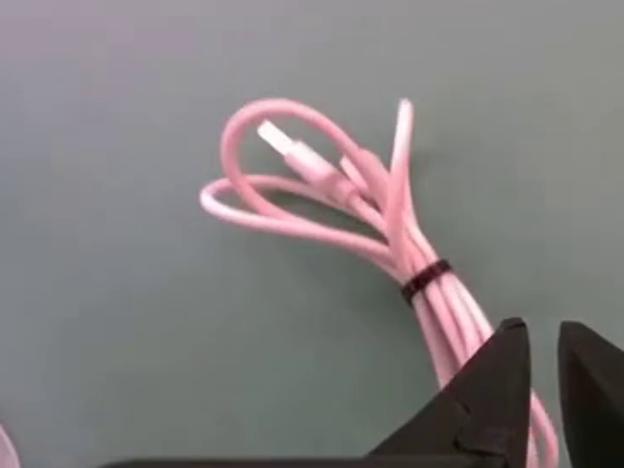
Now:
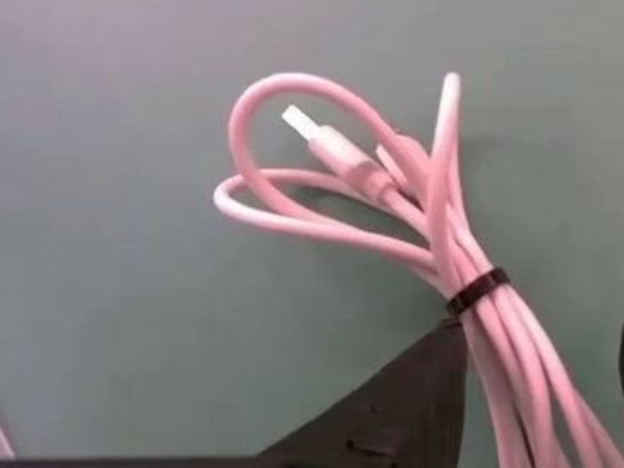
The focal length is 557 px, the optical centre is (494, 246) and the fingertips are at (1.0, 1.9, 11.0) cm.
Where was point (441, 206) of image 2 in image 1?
[398, 209]
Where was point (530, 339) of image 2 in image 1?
[471, 317]
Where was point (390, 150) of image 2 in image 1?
[354, 162]
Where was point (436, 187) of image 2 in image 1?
[394, 194]
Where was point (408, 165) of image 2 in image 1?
[369, 175]
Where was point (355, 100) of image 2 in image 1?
[325, 121]
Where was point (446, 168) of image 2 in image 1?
[402, 179]
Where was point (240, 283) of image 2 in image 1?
[220, 277]
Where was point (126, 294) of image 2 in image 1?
[114, 287]
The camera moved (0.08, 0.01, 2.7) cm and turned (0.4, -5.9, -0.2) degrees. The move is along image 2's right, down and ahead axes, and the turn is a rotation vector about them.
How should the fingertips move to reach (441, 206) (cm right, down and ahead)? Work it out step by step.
Match in image 1: (398, 209)
Lens distortion: small
Without the rotation = (398, 209) rotated by (-0.4, 5.9, 0.2) degrees = (456, 213)
Disparity in x = 456 - 441 = 15 px
Pixels from centre = 456 - 494 = -38 px
Depth = (focal length · move right - pixels from centre · move ahead) / disparity = (557 · 0.08 - (-38) · 2.7) / 15 = (44.56 - (-102.6)) / 15 = 147.16 / 15 = 9.8 cm
Right of the camera = (x - centre x) · depth / focal length = (441 - 494) · 9.8 / 557 = -0.9 cm
Down from the camera = (y - centre y) · depth / focal length = (206 - 246) · 9.8 / 557 = -0.7 cm
From the fingertips = (right, down, depth) - fingertips = (-0.9, -0.7, 9.8) - (1.0, 1.9, 11.0) = (-1.9, -2.6, -1.2) cm
Between the fingers? no
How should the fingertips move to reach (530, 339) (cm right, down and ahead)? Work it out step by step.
Match in image 1: (471, 317)
Lens distortion: small
Without the rotation = (471, 317) rotated by (-0.4, 5.9, 0.2) degrees = (528, 321)
Disparity in y = 321 - 339 = -18 px
Pixels from centre = 321 - 246 = 75 px
Depth = (focal length · move down - pixels from centre · move ahead) / disparity = (557 · 0.01 - 75 · 2.7) / (-18) = (5.57 - 202.5) / (-18) = -196.93 / (-18) = 10.9 cm
Right of the camera = (x - centre x) · depth / focal length = (530 - 494) · 10.9 / 557 = 0.7 cm
Down from the camera = (y - centre y) · depth / focal length = (339 - 246) · 10.9 / 557 = 1.8 cm
From the fingertips = (right, down, depth) - fingertips = (0.7, 1.8, 10.9) - (1.0, 1.9, 11.0) = (-0.3, -0.1, -0.1) cm
Between the fingers? yes
